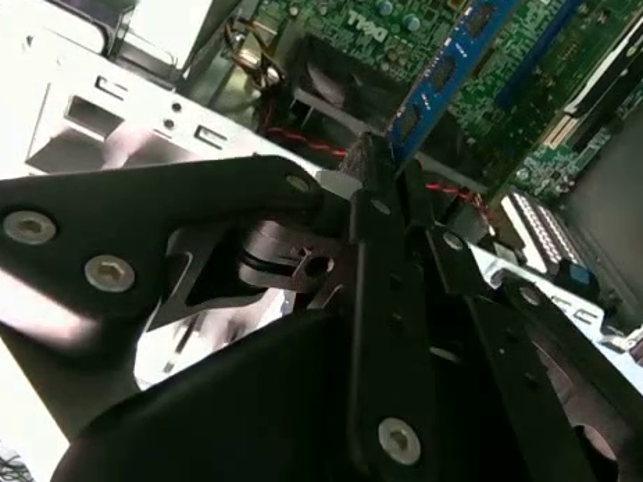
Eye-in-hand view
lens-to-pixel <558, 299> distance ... 23.6 centimeters
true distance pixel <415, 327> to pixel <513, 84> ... 28.5 centimeters
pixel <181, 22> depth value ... 19.2 centimeters
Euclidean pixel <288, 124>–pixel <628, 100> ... 25.3 centimeters
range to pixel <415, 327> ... 8.8 centimeters
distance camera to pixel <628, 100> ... 34.3 centimeters
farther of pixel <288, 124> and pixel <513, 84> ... pixel <513, 84>
